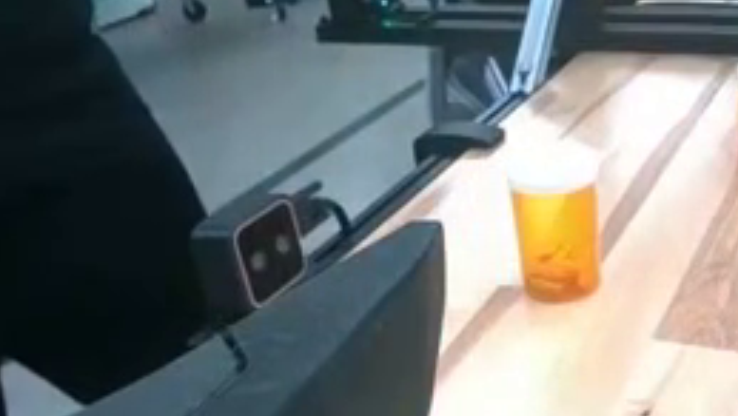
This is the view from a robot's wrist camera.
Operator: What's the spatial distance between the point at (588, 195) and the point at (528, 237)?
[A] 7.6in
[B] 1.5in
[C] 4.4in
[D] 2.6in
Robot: [B] 1.5in
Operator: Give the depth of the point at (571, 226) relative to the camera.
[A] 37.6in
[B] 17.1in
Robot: [B] 17.1in
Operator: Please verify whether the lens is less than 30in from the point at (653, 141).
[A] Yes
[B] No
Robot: [A] Yes
